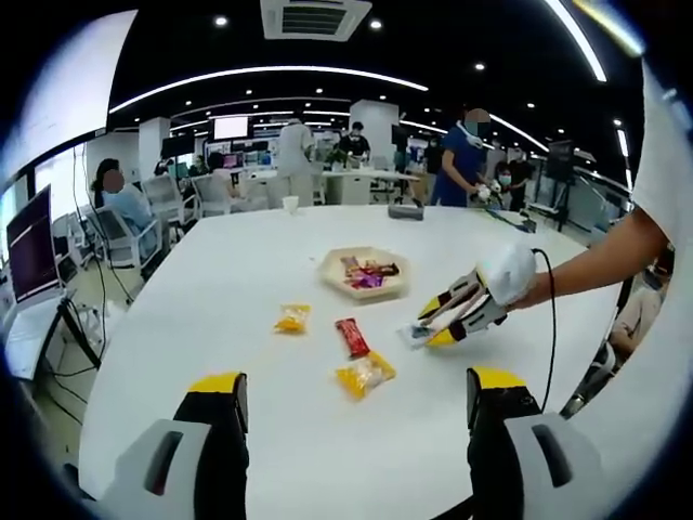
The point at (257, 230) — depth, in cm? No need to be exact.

80 centimeters.

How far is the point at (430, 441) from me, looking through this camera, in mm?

203 millimeters.

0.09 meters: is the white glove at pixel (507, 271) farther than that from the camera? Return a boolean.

True

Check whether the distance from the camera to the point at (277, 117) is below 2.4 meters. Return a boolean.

False

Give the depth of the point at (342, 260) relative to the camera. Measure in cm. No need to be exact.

58 centimeters.

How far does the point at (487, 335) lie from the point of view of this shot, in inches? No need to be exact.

14 inches.

